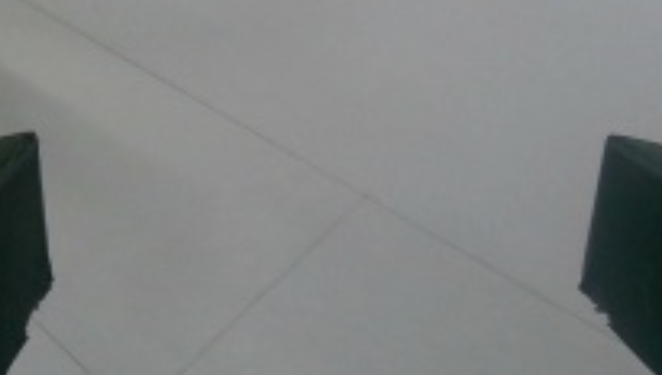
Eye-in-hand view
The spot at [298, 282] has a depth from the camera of 19.2 cm.
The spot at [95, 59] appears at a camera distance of 25.4 cm.
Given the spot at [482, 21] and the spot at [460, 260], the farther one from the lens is the spot at [482, 21].
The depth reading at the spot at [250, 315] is 18.4 cm.
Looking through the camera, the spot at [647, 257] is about 9.4 cm away.
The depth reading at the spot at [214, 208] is 20.8 cm.
